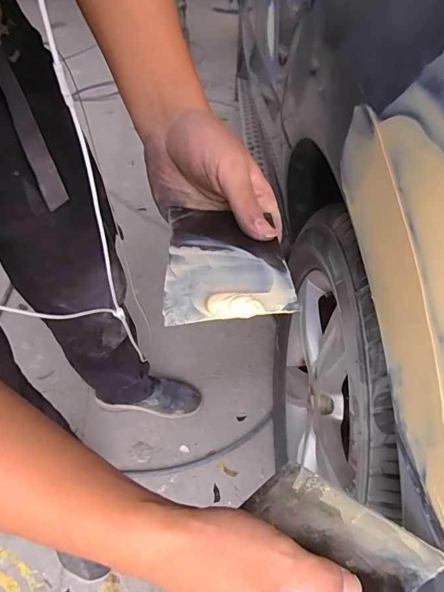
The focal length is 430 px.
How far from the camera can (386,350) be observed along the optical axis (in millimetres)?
326

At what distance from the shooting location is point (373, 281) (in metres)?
0.342

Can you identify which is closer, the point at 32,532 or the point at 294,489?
the point at 32,532

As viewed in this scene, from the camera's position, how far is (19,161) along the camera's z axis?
1.739ft

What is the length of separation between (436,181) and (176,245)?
170mm

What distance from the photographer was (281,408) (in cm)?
96.3

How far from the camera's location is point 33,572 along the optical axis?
81.9 centimetres

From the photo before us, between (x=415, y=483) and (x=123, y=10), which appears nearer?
(x=415, y=483)

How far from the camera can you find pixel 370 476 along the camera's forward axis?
0.441m

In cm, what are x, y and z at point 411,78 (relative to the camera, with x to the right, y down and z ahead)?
(13.2, -14.7, 29.8)

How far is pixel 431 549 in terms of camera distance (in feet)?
0.826

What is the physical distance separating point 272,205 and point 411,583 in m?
0.267

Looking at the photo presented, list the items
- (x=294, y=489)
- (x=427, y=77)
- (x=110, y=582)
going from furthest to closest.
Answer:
(x=110, y=582), (x=294, y=489), (x=427, y=77)

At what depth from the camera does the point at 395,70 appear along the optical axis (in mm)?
318

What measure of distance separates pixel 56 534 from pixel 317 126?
0.478m

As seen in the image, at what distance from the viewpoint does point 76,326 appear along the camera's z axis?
81.0 cm

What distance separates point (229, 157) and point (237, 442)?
87.5 centimetres

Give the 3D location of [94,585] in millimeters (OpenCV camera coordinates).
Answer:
(-241, 563, 806)

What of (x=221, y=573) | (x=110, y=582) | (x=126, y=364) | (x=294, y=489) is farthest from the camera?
(x=126, y=364)

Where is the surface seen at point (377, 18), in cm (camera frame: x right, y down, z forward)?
(12.7, -21.9, 35.3)

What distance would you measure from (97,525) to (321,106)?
1.536 ft

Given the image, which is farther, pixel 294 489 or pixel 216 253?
pixel 294 489

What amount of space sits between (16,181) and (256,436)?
0.777 m
